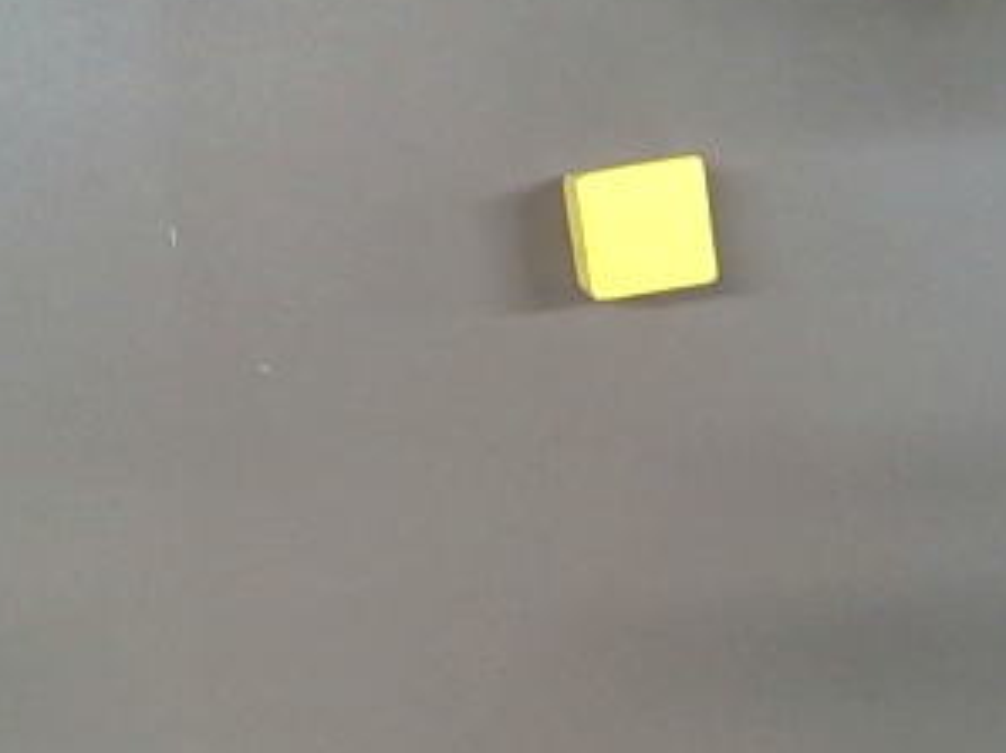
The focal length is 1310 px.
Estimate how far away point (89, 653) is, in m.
0.595
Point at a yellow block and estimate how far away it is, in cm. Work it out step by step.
Location: (643, 217)
Edge pixels: (571, 239), (711, 218)
Apparent size = √((711 - 571)² + (239 - 218)²) = 142 px
Real size ≈ 5.5 cm
Distance from the camera = focal length · real size / apparent size = 1310 · 5.5 / 142 = 50.7 cm
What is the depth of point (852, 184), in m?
0.550
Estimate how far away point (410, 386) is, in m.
0.569
